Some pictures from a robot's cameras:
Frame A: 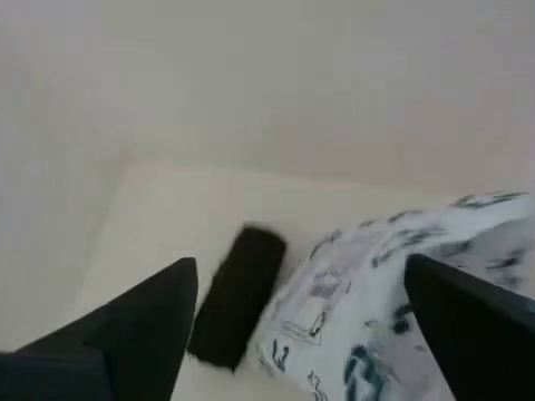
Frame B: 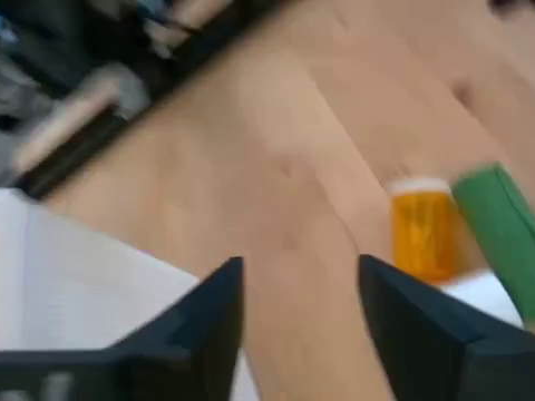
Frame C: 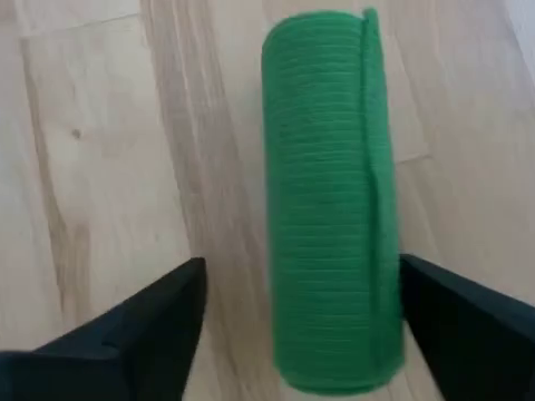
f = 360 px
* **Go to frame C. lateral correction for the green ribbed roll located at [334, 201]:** Right 0.7 centimetres
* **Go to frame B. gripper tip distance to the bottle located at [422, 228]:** 18.5 centimetres
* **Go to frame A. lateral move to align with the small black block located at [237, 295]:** Left 3.2 centimetres
